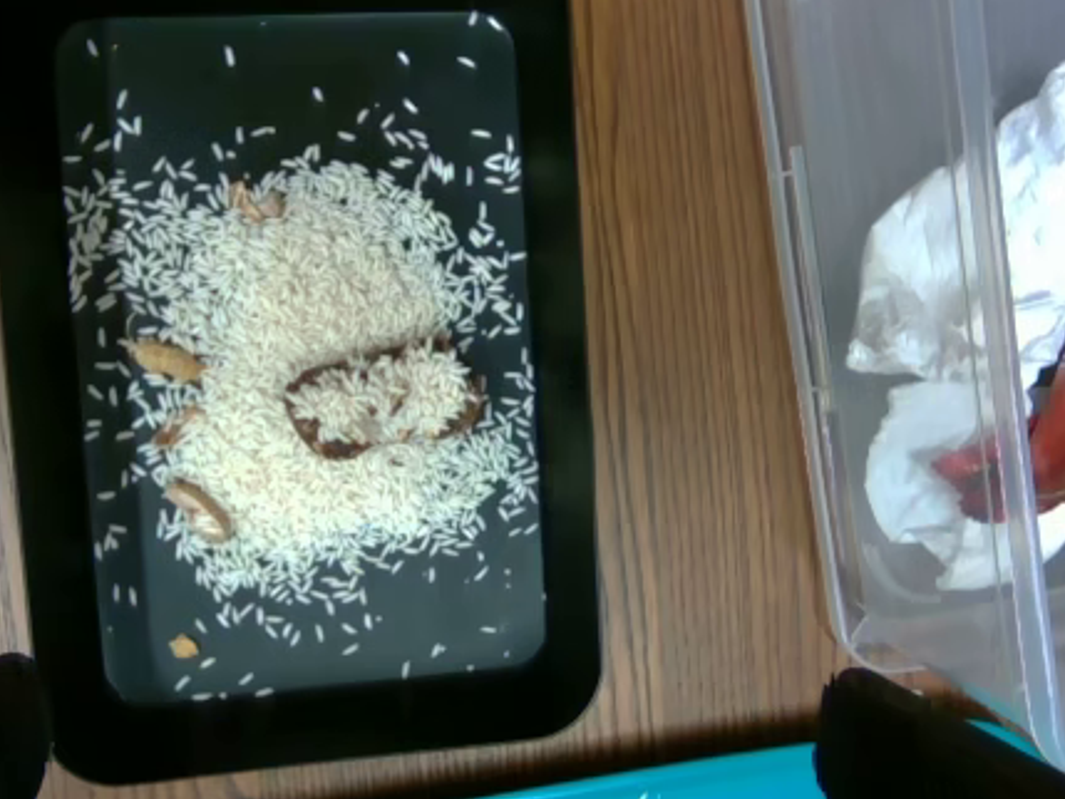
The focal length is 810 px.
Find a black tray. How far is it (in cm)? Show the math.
Location: (343, 710)
Endpoints: (11, 377), (581, 345)
Size in pixels = sqrt((581 - 11)^2 + (377 - 345)^2) = 571 px
Real size: about 20.8 cm
Depth = focal length * real size / size in pixels = 810 * 20.8 / 571 = 29.5 cm
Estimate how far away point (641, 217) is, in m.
0.313
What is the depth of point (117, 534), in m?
0.293
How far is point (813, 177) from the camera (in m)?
0.316
